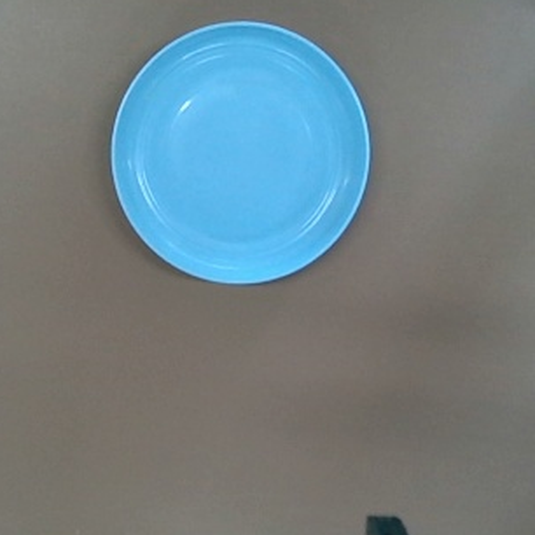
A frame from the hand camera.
<question>how wide the blue plate located at (240,152) is? (Unit: millimetres)</question>
<answer>201</answer>
